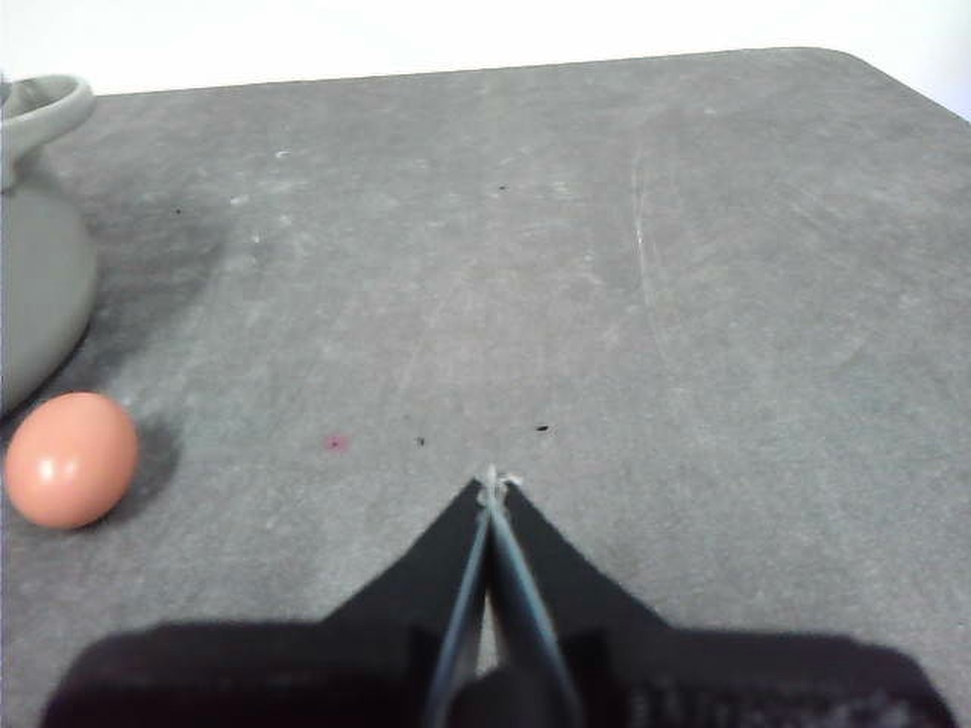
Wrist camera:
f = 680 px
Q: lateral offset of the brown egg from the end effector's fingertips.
left 15.1 cm
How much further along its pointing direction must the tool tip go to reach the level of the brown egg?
around 10.1 cm
